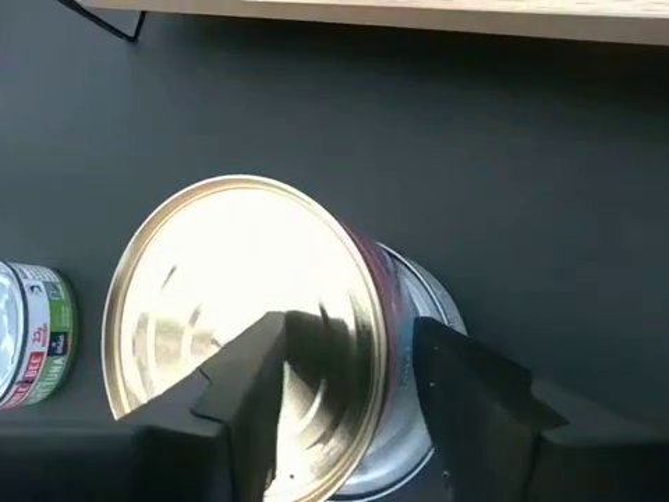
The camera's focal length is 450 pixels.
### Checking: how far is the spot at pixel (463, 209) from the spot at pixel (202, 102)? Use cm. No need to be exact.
roughly 15 cm

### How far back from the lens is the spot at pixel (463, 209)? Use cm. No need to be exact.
17 cm or so.

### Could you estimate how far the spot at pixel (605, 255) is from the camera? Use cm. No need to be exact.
The camera is 15 cm from the spot at pixel (605, 255).

